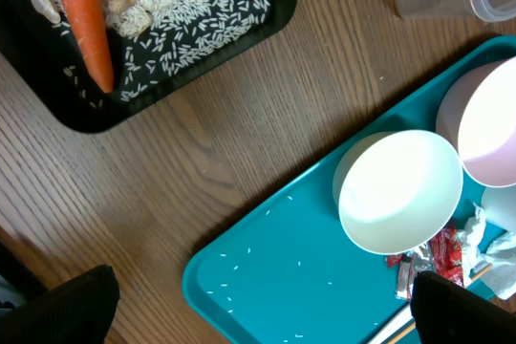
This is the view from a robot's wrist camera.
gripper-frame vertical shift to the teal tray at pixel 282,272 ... 0.170m down.
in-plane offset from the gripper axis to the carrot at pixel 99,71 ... 0.119m left; 0.040m up.
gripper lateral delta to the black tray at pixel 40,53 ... 0.162m left.
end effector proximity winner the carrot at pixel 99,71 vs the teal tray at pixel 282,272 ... The carrot.
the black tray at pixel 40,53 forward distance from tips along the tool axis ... 0.166m.
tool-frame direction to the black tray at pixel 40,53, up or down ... Up.
